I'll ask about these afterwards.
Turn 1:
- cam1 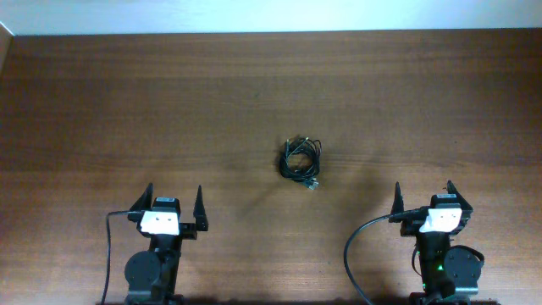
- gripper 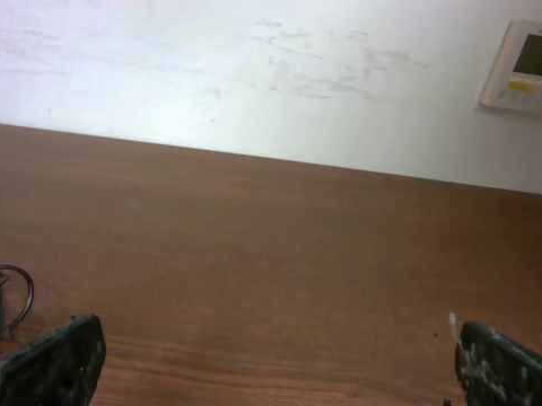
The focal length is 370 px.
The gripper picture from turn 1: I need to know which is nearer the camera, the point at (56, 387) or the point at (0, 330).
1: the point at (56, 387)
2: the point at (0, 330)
1
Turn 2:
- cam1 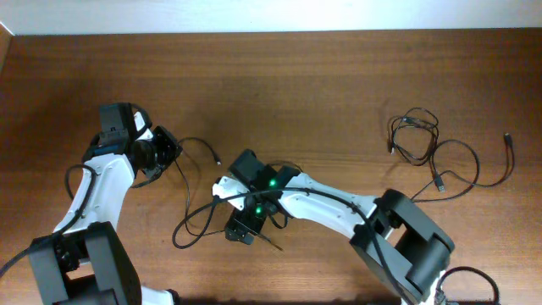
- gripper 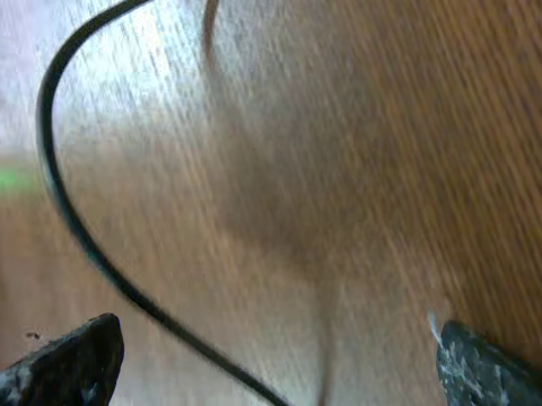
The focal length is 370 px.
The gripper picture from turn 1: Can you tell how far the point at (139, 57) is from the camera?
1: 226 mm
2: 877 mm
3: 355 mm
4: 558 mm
4
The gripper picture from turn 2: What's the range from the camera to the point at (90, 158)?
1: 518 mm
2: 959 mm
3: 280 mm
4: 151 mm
4
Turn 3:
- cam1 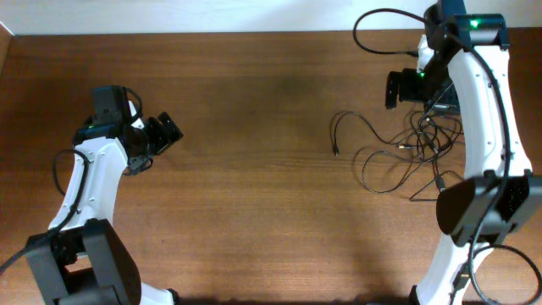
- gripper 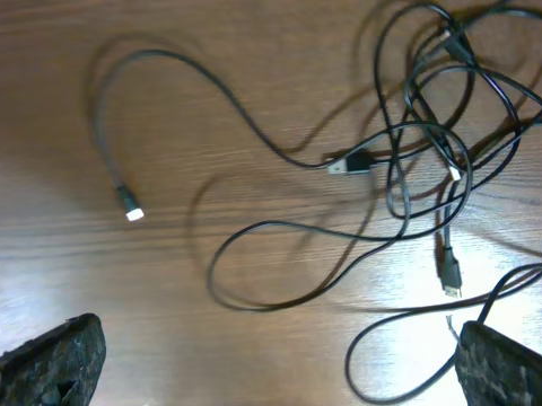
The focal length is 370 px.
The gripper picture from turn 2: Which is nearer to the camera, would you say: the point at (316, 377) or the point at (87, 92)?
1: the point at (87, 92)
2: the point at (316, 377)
2
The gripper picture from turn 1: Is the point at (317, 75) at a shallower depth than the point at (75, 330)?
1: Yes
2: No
2
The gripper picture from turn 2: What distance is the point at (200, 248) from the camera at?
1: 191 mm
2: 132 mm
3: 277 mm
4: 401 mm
2
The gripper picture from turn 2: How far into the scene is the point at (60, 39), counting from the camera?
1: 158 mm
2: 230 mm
1
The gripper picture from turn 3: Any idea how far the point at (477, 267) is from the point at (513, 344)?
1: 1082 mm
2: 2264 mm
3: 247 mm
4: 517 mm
3
